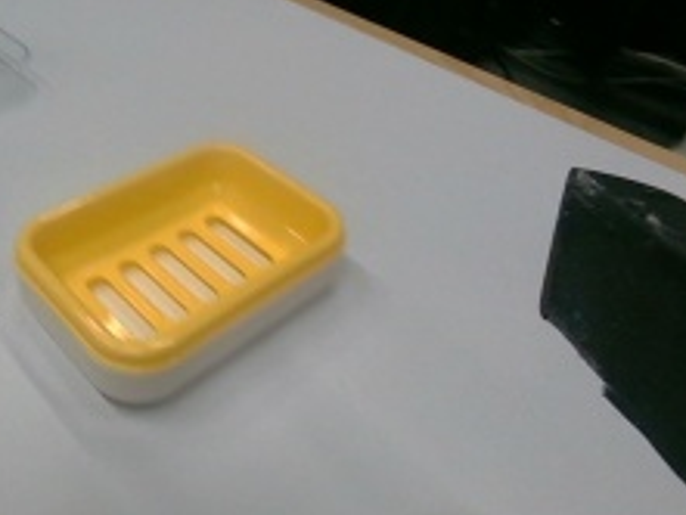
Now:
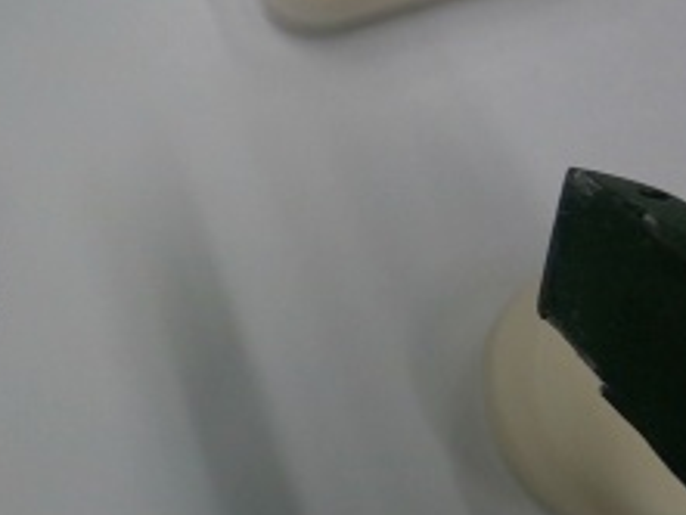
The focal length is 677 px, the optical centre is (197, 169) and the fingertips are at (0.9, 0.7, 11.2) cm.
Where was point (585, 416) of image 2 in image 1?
out of view
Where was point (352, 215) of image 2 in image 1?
out of view
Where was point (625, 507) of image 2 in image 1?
out of view
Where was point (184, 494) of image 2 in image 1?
out of view
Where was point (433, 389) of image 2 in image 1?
out of view
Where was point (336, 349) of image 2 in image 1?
out of view
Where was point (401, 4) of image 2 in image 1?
[222, 358]
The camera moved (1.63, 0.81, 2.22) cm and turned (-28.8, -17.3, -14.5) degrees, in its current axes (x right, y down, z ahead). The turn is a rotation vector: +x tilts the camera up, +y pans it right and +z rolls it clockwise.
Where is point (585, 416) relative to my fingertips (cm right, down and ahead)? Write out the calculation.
In image 1: out of view, so can't triangulate
Estimated depth ≈ 18.5 cm
Right of the camera = (x - centre x) · depth / focal length = (585 - 197) · 18.5 / 677 = 10.6 cm
Down from the camera = (y - centre y) · depth / focal length = (416 - 169) · 18.5 / 677 = 6.7 cm
From the fingertips = (right, down, depth) - fingertips = (10.6, 6.7, 18.5) - (0.9, 0.7, 11.2) = (9.7, 6.0, 7.3) cm
Between the fingers? no
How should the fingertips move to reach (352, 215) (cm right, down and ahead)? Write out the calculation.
In image 1: out of view, so can't triangulate
Estimated depth ≈ 21.3 cm
Right of the camera = (x - centre x) · depth / focal length = (352 - 197) · 21.3 / 677 = 4.9 cm
Down from the camera = (y - centre y) · depth / focal length = (215 - 169) · 21.3 / 677 = 1.4 cm
From the fingertips = (right, down, depth) - fingertips = (4.9, 1.4, 21.3) - (0.9, 0.7, 11.2) = (4.0, 0.7, 10.1) cm
Between the fingers? no
